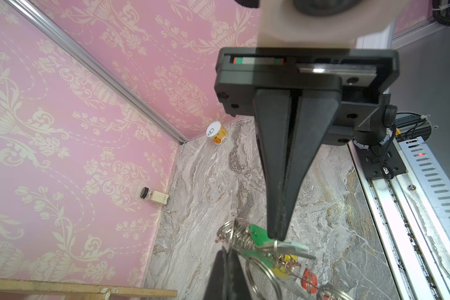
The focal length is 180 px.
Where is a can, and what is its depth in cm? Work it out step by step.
Location: (216, 131)
Edges: (209, 125), (225, 140)
Size in pixels = √((225 - 209)² + (140 - 125)²) = 22 px
Physical size ≈ 8.9 cm
Distance from the camera = focal length × physical size / size in pixels = 180 × 8.9 / 22 = 72.8 cm
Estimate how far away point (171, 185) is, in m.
0.836
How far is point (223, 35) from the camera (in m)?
0.595
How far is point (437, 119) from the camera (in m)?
0.388
